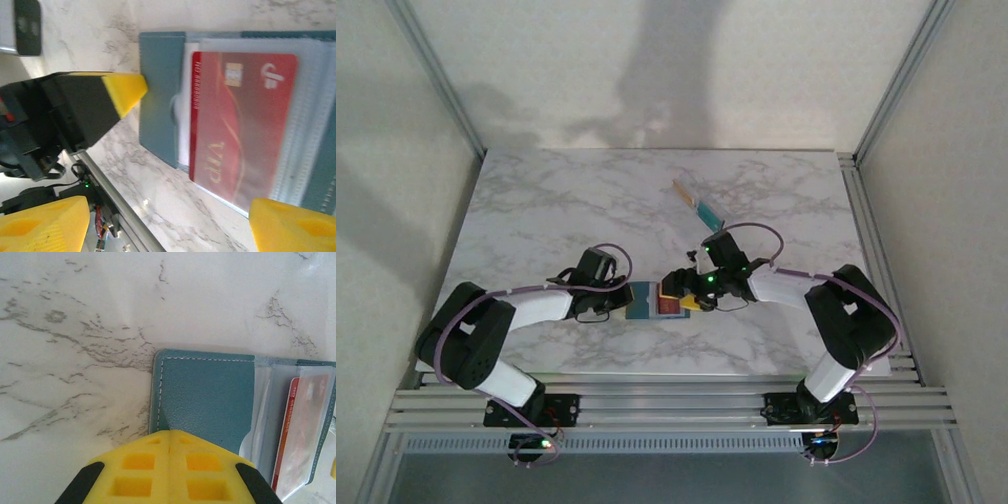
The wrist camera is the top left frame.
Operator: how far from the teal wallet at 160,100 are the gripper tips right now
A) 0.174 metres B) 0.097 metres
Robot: B) 0.097 metres
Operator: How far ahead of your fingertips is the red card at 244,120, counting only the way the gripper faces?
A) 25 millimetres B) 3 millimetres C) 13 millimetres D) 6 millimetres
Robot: A) 25 millimetres
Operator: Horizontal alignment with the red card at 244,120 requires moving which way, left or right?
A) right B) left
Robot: A) right
